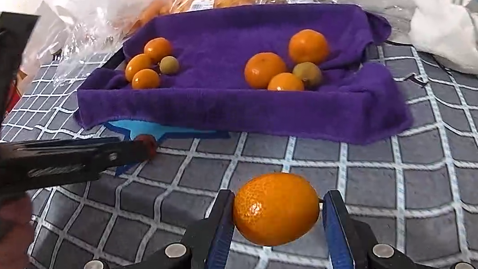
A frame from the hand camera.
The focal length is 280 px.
Which of the big orange near (307,46) or the large orange near (277,206) could the wrist camera touch with a longer straight move?

The big orange.

Does the big orange near (307,46) miss out on being the less distant of it and the large orange near (277,206) from the lens?

Yes.

